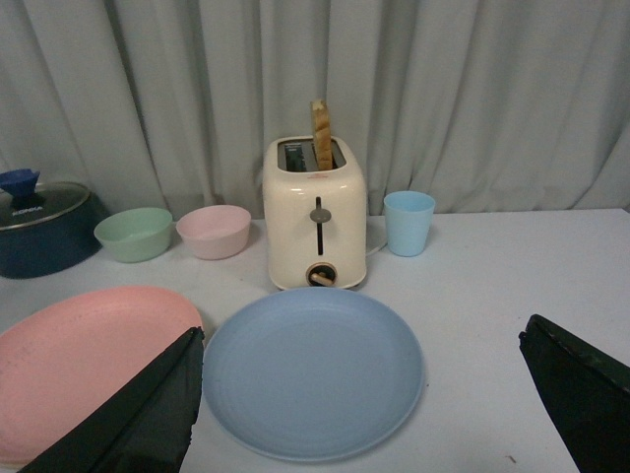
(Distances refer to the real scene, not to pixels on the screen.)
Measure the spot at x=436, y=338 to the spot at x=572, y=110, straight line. The distance is about 45.0 centimeters.
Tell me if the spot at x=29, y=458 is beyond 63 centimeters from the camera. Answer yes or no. no
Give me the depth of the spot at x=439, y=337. The spot at x=439, y=337 sits about 46.3 centimeters away.
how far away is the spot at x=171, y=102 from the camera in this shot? Depth: 60.5 centimeters.
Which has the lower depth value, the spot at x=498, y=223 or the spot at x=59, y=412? The spot at x=59, y=412 is in front.
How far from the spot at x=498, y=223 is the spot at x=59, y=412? 69.3 centimeters
